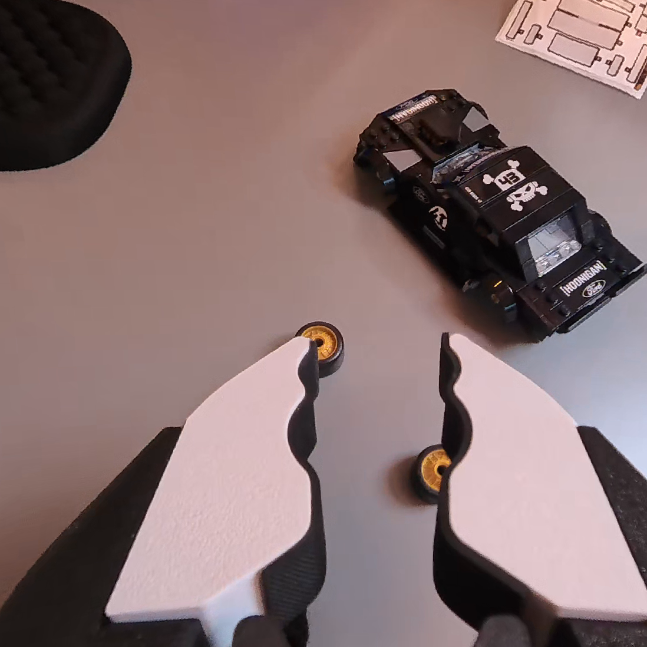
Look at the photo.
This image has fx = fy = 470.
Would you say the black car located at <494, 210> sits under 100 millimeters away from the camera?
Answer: nope
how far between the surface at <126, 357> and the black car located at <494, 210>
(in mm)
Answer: 187 millimeters
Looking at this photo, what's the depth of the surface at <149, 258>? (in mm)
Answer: 264 millimeters
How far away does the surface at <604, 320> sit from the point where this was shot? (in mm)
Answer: 235 millimeters
